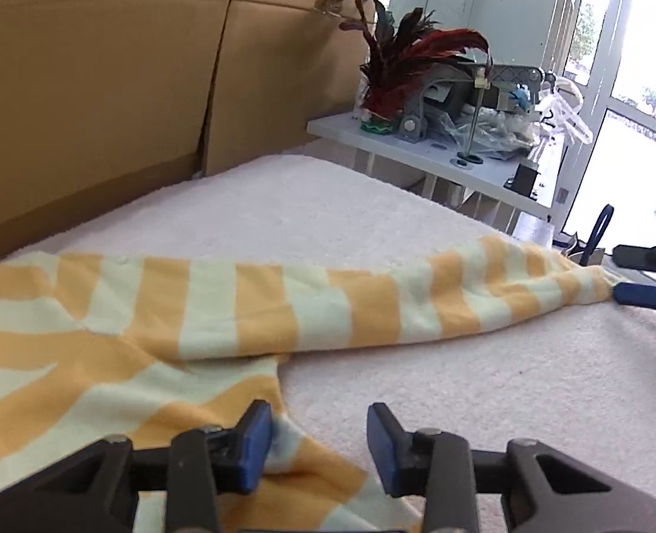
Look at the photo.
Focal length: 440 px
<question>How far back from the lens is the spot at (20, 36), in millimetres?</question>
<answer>Its depth is about 174 mm.</answer>
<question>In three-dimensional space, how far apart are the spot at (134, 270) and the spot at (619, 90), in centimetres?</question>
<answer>Straight line: 222.8 cm.</answer>
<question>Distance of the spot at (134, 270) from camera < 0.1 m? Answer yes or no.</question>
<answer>No.</answer>
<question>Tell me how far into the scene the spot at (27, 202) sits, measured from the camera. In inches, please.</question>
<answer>Roughly 9.2 in.</answer>
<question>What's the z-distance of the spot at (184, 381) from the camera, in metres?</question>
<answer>It's 0.162 m away.</answer>
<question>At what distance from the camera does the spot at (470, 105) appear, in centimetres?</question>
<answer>Somewhere near 51.6 cm.</answer>
